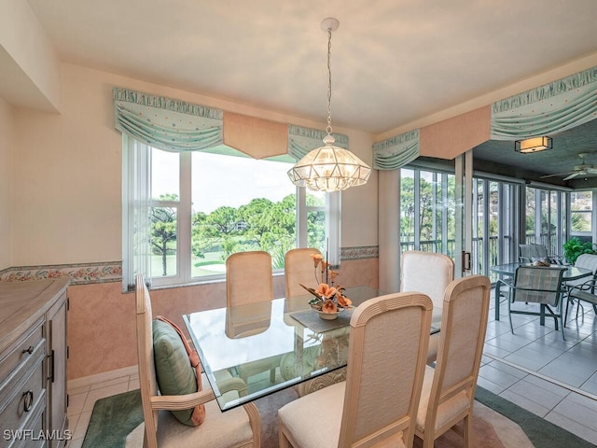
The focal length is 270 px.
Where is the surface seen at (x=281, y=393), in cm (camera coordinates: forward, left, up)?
(218, 14, -136)

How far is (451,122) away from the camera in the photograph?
2.87m

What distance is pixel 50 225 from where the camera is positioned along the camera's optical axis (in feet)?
6.98

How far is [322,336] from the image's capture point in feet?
5.45

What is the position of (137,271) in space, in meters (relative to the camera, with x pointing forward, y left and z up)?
(2.39, 1.42, -0.41)

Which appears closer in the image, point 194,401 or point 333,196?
point 194,401

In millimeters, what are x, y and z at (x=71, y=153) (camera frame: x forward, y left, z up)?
(2195, 1832, 568)

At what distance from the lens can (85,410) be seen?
1.95 metres

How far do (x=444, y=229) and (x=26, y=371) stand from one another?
11.8ft

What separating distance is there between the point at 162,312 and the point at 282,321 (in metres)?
1.34

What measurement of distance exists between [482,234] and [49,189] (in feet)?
18.8

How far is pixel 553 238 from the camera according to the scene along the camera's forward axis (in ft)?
19.5

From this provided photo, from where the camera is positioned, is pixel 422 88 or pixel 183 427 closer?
pixel 183 427

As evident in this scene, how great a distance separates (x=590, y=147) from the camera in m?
3.90

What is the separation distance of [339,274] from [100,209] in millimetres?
2632

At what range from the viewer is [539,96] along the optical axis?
220 cm

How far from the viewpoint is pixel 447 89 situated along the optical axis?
2.54 meters

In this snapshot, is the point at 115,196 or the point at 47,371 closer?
the point at 47,371

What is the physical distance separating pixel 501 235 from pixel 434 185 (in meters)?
2.95

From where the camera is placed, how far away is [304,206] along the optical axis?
345 cm

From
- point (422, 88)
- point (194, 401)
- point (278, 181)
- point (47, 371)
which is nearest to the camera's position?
point (194, 401)

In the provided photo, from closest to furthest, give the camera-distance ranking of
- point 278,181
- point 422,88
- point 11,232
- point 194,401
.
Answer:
point 194,401 → point 11,232 → point 422,88 → point 278,181

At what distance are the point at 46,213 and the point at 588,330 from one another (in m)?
5.74
